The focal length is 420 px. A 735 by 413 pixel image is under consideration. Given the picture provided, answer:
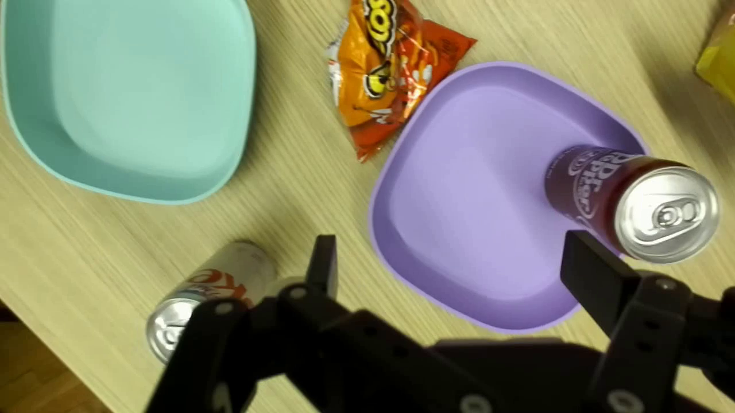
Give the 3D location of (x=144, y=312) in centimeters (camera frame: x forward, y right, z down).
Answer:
(38.3, -20.5, 9.6)

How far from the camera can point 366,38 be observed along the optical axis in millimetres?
254

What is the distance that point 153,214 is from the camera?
1.179 feet

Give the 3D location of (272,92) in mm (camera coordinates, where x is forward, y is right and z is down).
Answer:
(329, -76, -90)

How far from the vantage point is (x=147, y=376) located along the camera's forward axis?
40.0cm

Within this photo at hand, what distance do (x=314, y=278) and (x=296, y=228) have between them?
23.2cm

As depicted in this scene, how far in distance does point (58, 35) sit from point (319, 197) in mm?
236

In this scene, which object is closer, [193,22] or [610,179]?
[610,179]

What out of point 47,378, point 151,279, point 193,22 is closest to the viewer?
point 193,22

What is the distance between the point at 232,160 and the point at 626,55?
29.8cm

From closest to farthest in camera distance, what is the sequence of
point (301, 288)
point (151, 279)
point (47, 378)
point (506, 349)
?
1. point (506, 349)
2. point (301, 288)
3. point (151, 279)
4. point (47, 378)

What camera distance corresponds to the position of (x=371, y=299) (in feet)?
1.196

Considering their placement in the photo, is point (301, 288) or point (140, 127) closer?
point (301, 288)

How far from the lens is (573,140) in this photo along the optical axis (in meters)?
0.318

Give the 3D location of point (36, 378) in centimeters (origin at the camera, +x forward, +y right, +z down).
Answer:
(132.5, -104.9, 54.3)

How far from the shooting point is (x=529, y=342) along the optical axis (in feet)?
0.320

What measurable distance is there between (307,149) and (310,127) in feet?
0.058

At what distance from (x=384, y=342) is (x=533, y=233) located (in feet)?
0.921

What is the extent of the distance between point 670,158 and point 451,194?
0.541 ft

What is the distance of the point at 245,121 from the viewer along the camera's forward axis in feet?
1.002

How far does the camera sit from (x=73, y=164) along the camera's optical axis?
1.086ft

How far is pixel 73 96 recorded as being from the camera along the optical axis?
33.5 cm
